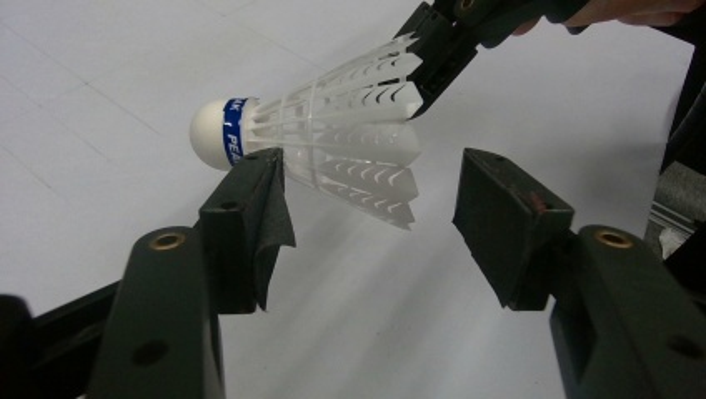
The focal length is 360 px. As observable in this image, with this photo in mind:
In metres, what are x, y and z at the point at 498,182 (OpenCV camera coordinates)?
(0.036, -0.005, 0.089)

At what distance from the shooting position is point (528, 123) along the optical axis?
25.6 centimetres

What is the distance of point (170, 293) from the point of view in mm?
60

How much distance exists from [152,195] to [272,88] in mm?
107

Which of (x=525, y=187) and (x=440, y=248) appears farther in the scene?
(x=440, y=248)

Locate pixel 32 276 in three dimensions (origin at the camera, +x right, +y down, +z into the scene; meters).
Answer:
(-0.147, 0.034, 0.163)

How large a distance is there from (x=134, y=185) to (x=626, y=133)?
13.00 inches

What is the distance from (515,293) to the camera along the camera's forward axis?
8.4cm

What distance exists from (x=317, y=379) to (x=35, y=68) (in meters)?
0.27

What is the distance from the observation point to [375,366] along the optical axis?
0.513 ft

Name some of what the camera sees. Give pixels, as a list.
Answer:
- shuttlecock (333, 137)

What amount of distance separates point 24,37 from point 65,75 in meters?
0.05

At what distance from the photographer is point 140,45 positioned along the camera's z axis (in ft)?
0.85

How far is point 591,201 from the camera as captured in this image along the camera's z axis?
0.22 meters

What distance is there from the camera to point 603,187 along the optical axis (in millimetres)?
230

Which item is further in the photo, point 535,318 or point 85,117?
point 85,117

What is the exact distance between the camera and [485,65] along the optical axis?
290mm

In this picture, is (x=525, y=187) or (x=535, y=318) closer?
(x=525, y=187)
